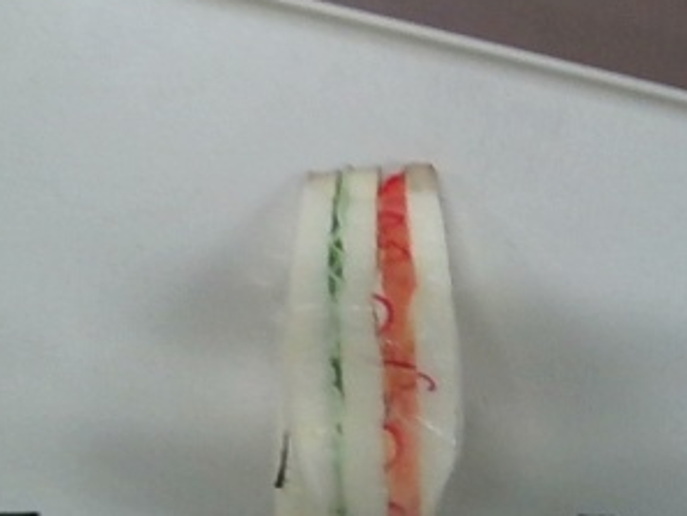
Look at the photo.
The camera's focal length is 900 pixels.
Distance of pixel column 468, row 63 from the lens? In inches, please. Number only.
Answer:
12.3
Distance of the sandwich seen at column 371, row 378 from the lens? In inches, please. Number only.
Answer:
10.5
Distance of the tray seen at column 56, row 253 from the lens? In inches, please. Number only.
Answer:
12.8
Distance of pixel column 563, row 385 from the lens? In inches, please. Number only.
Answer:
13.1
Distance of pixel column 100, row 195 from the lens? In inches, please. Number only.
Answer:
12.7
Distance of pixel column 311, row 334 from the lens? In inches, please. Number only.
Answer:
10.9
